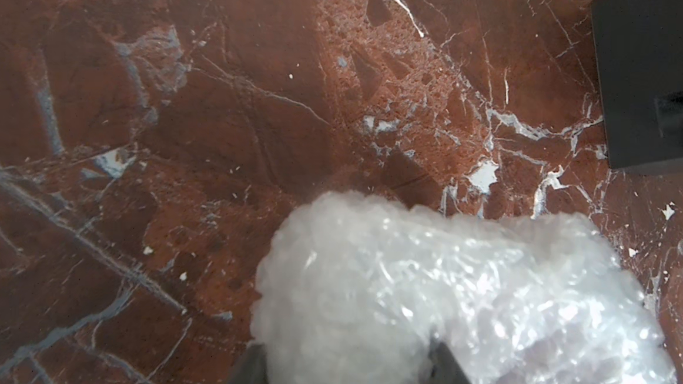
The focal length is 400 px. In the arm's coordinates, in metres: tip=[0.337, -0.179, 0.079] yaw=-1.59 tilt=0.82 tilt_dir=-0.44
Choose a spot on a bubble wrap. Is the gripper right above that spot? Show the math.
Bubble wrap: at (553, 295)
Spot straight below the gripper: (345, 364)
Error right in the image ~ 0.049 m
Error up in the image ~ 0.014 m
Image right, in the arm's axes = (cos(yaw), sin(yaw)) = (cos(-1.59), sin(-1.59)) = (-0.019, -1.000)
Image up, in the arm's axes = (-sin(yaw), cos(yaw)) = (1.000, -0.019)
Move = error right * image right + error up * image up = 0.049 * (-0.019, -1.000) + 0.014 * (1.000, -0.019) = (0.013, -0.049) m
Goal = tip + move = (0.337, -0.179) + (0.013, -0.049) = (0.350, -0.228) m
Length of the move = sqrt(0.013**2 + (-0.049)**2) = 0.051 m
Lined up (within 0.02 m)? 0.051 >= 0.02, so no
